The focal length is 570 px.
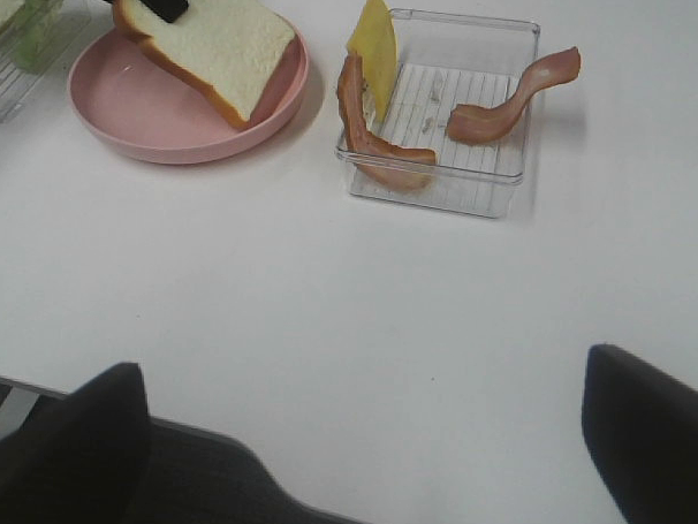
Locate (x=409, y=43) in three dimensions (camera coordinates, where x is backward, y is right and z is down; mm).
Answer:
(-526, 56, -202)

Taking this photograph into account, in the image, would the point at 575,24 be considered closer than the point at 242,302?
No

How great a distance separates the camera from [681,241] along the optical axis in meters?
0.40

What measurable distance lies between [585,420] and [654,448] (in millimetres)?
25

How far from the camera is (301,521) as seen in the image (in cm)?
30.8

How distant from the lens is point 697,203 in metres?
0.42

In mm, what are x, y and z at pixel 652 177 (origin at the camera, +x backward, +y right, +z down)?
(-432, 229, -63)

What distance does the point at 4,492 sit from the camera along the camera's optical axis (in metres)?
0.08

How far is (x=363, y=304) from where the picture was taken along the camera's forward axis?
381 mm

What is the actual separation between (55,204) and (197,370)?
191mm

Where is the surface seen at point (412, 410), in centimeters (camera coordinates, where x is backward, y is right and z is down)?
(-33.8, 3.7, 8.6)

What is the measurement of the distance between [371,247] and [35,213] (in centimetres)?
25.6

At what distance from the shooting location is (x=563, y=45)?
1.735ft

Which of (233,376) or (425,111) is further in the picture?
(425,111)

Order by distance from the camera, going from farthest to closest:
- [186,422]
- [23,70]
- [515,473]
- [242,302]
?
[23,70] > [242,302] > [186,422] > [515,473]

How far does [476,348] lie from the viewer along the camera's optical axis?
1.178 feet

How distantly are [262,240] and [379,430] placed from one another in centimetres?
16.1

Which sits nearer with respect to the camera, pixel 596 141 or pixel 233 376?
pixel 233 376

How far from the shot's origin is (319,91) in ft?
1.66

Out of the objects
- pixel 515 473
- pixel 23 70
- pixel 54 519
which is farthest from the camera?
pixel 23 70

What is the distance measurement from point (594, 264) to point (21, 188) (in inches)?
16.99

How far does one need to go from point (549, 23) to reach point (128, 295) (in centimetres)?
45.1

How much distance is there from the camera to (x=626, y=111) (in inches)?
18.69
